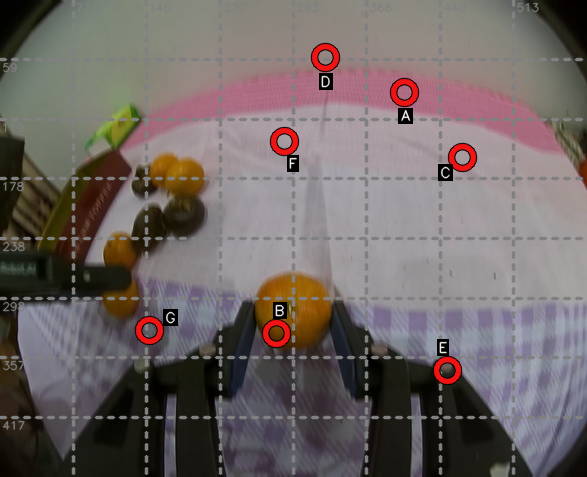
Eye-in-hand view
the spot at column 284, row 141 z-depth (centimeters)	21.4
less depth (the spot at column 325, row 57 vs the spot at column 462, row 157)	spot at column 462, row 157
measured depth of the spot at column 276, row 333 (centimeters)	9.8
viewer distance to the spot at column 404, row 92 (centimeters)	24.0
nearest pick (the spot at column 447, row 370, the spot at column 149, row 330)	spot at column 447, row 370
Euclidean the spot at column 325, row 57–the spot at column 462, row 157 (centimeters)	29.0
